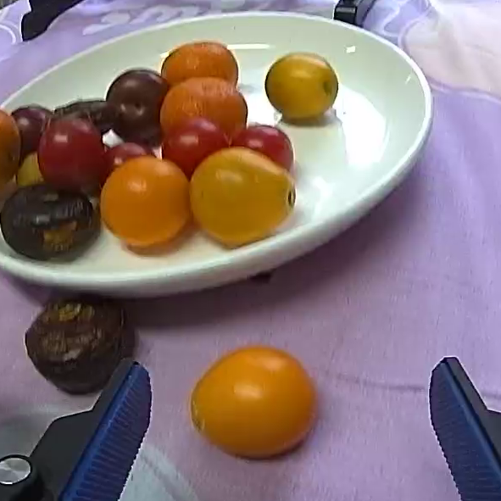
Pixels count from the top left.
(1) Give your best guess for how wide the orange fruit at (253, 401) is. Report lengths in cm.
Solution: 3.9 centimetres
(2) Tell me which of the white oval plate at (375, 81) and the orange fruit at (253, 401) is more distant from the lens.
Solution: the white oval plate
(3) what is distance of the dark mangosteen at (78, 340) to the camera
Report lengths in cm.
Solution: 17.0 centimetres
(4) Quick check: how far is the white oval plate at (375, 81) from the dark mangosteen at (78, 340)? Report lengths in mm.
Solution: 210 millimetres
